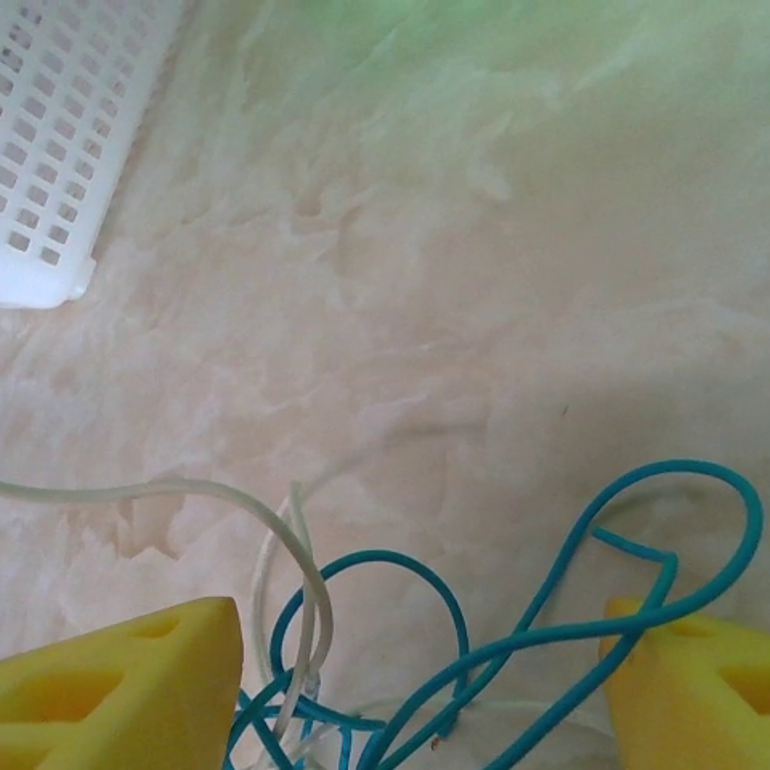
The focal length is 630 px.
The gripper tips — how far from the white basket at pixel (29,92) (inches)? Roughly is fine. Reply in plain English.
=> The gap is 11 inches.
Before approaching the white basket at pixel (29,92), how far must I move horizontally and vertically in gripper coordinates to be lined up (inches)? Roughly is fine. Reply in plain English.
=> Move 6 inches left and 3 inches up.
